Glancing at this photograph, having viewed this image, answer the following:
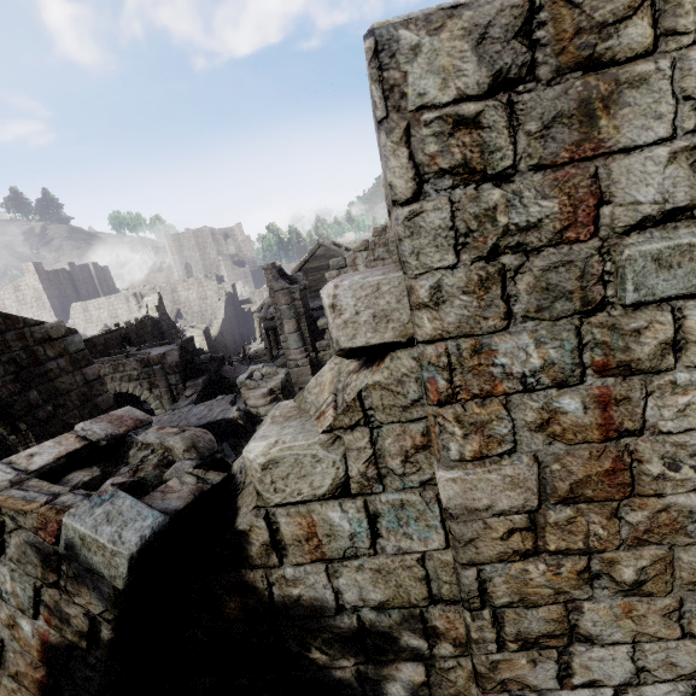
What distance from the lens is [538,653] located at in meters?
2.28

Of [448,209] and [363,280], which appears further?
[363,280]

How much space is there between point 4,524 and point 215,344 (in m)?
33.5

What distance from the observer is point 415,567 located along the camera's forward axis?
2611mm

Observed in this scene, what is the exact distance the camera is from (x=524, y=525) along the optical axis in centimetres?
207

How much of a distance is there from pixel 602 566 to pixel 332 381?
1.92 metres

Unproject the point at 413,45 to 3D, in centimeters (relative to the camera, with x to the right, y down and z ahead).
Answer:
(26, -121, 156)

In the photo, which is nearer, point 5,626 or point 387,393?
point 387,393

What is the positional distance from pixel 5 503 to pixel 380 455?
2.26 m

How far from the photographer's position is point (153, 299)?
26743mm

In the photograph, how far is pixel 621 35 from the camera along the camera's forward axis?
149cm

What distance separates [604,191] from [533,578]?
2.03 metres

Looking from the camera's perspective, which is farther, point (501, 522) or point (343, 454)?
point (343, 454)

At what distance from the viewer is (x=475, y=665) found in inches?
93.2

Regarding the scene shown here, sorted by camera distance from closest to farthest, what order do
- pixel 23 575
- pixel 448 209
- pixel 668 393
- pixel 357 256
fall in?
1. pixel 448 209
2. pixel 668 393
3. pixel 23 575
4. pixel 357 256

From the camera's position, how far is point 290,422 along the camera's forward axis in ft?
8.83

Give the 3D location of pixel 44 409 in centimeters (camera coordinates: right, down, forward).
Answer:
(-750, 153, 964)

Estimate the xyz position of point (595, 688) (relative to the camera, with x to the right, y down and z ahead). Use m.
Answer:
(1.51, 2.08, 2.31)

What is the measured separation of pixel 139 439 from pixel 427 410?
101 inches

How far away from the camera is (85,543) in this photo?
2160 millimetres

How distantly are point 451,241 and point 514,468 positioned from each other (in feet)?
3.91

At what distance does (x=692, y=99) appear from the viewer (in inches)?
59.7

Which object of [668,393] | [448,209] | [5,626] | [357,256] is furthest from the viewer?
[357,256]
